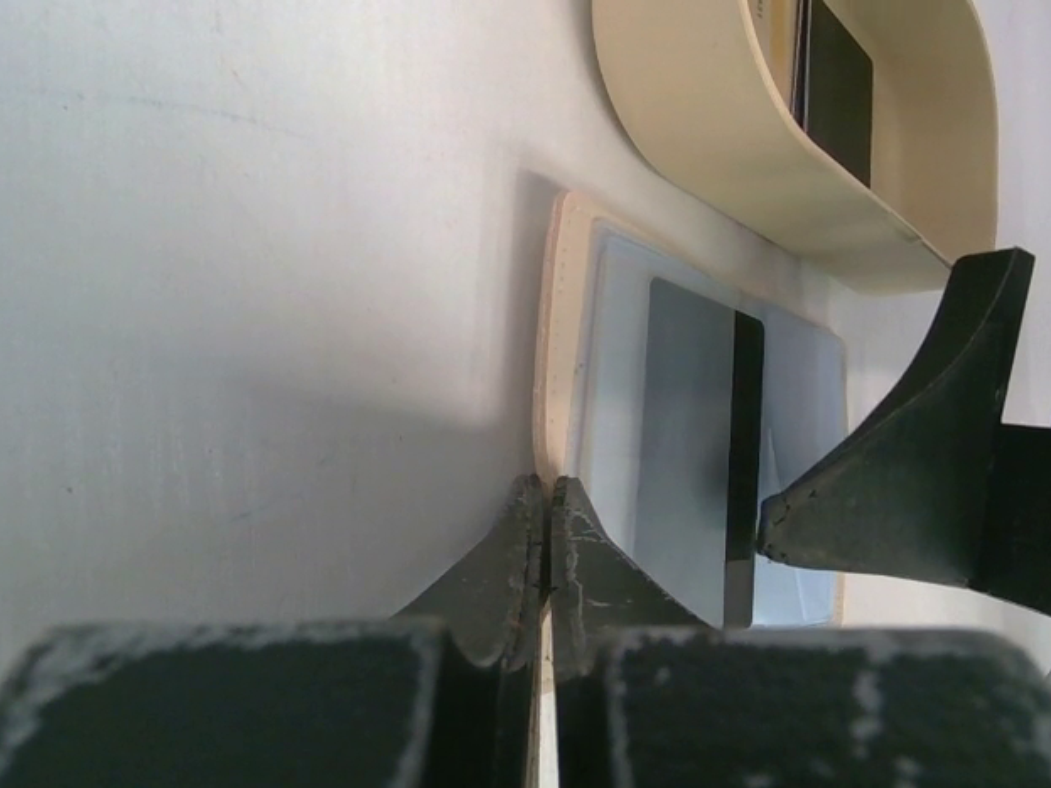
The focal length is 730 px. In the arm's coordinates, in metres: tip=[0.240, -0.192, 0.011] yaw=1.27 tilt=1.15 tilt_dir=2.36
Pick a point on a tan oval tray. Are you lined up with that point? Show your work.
Tan oval tray: pixel (716, 152)
Going straight down, the gripper lands at: (523, 492)
Gap right in the image ≈ 0.039 m
Gap up in the image ≈ 0.079 m
Image right, in the arm's axes = (cos(yaw), sin(yaw)) = (cos(1.27), sin(1.27)) = (0.296, 0.955)
Image up, in the arm's axes = (-sin(yaw), cos(yaw)) = (-0.955, 0.296)
Move = gap right × image right + gap up × image up = 0.039 × (0.296, 0.955) + 0.079 × (-0.955, 0.296) = (-0.064, 0.061) m
New position = tip + move = (0.240, -0.192) + (-0.064, 0.061) = (0.176, -0.131) m
Distance to move = √((-0.064)² + 0.061²) = 0.088 m
Lined up (within 0.02 m)? 0.088 ≥ 0.02, so no
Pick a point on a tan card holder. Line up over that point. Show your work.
Tan card holder: pixel (557, 321)
Going straight down, the gripper lands at: (523, 492)
Gap right in the image ≈ 0.001 m
Gap up in the image ≈ 0.036 m
Image right, in the arm's axes = (cos(yaw), sin(yaw)) = (cos(1.27), sin(1.27)) = (0.296, 0.955)
Image up, in the arm's axes = (-sin(yaw), cos(yaw)) = (-0.955, 0.296)
Move = gap right × image right + gap up × image up = 0.001 × (0.296, 0.955) + 0.036 × (-0.955, 0.296) = (-0.034, 0.012) m
New position = tip + move = (0.240, -0.192) + (-0.034, 0.012) = (0.206, -0.180) m
Distance to move = √((-0.034)² + 0.012²) = 0.036 m
Lined up before the move (within 0.02 m)? 0.036 ≥ 0.02, so no
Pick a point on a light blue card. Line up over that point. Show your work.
Light blue card: pixel (614, 388)
Going straight down, the gripper lands at: (523, 492)
Gap right in the image ≈ 0.020 m
Gap up in the image ≈ 0.023 m
Image right, in the arm's axes = (cos(yaw), sin(yaw)) = (cos(1.27), sin(1.27)) = (0.296, 0.955)
Image up, in the arm's axes = (-sin(yaw), cos(yaw)) = (-0.955, 0.296)
Move = gap right × image right + gap up × image up = 0.020 × (0.296, 0.955) + 0.023 × (-0.955, 0.296) = (-0.016, 0.026) m
New position = tip + move = (0.240, -0.192) + (-0.016, 0.026) = (0.224, -0.166) m
Distance to move = √((-0.016)² + 0.026²) = 0.031 m
Lined up before the move (within 0.02 m)? 0.031 ≥ 0.02, so no
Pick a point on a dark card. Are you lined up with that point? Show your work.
Dark card: pixel (690, 439)
Going straight down, the gripper lands at: (523, 492)
Gap right in the image ≈ 0.049 m
Gap up in the image ≈ 0.012 m
Image right, in the arm's axes = (cos(yaw), sin(yaw)) = (cos(1.27), sin(1.27)) = (0.296, 0.955)
Image up, in the arm's axes = (-sin(yaw), cos(yaw)) = (-0.955, 0.296)
Move = gap right × image right + gap up × image up = 0.049 × (0.296, 0.955) + 0.012 × (-0.955, 0.296) = (0.003, 0.050) m
New position = tip + move = (0.240, -0.192) + (0.003, 0.050) = (0.243, -0.142) m
Distance to move = √(0.003² + 0.050²) = 0.050 m
Lined up (within 0.02 m)? 0.050 ≥ 0.02, so no
